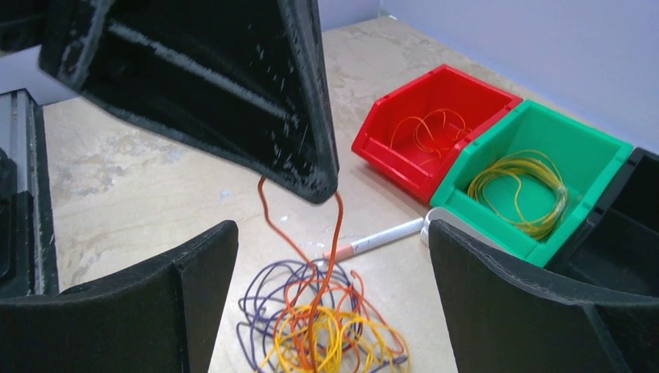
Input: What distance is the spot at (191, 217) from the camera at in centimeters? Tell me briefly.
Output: Roughly 38.4 centimeters from the viewpoint.
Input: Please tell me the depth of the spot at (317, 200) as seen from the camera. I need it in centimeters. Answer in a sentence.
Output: It's 11.9 centimeters away.
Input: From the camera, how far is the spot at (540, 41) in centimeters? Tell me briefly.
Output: Approximately 53.9 centimeters.
